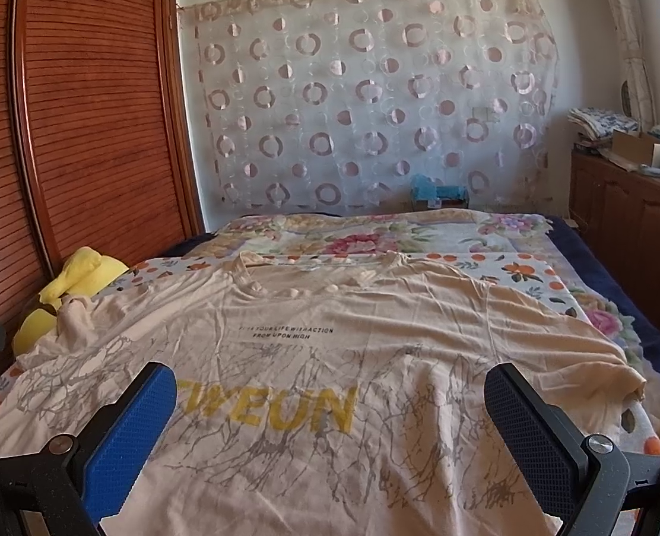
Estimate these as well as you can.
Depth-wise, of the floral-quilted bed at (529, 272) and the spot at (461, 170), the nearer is the floral-quilted bed at (529, 272).
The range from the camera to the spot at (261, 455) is 9.2 in.
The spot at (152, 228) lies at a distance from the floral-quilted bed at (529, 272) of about 48.6 in.
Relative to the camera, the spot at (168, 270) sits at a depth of 22.4 in.
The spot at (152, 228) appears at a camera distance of 49.0 in.
